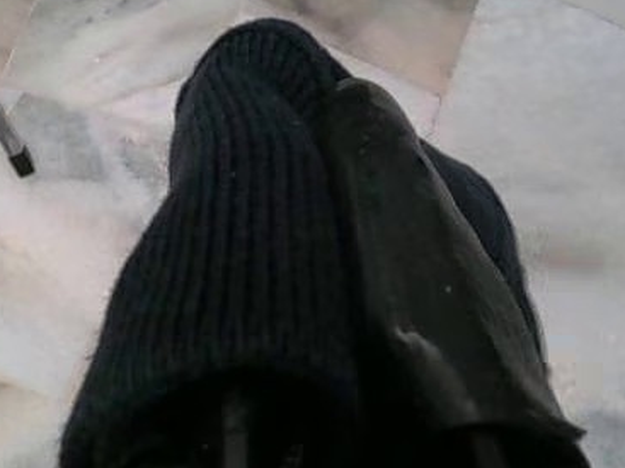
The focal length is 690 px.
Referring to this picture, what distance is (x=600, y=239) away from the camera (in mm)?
792

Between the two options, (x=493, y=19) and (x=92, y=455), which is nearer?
(x=92, y=455)

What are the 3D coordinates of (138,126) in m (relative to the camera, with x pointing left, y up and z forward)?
(0.229, 0.141, 0.893)

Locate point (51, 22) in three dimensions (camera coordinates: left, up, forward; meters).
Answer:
(0.383, 0.310, 0.980)

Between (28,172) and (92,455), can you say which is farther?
(28,172)

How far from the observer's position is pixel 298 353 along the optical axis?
8.9 cm

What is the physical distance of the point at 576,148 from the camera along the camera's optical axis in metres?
0.836

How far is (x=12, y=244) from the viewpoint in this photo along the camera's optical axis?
84.1cm

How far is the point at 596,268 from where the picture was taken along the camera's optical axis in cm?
78.0

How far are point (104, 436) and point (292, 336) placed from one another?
1.01 inches

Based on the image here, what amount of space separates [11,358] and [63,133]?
29.9cm

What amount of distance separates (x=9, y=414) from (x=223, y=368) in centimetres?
77.2

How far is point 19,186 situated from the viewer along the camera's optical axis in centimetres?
87.3

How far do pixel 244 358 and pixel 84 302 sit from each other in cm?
76.6

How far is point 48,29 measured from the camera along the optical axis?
3.202 ft

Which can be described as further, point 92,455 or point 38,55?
point 38,55

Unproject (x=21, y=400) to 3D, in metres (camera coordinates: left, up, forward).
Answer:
(0.325, -0.185, 0.766)

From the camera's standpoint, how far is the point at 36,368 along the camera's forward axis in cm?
77.8

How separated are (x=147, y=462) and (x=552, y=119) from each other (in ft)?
2.782

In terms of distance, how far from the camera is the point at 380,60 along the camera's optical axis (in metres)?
0.902

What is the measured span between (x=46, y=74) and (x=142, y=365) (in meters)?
0.957
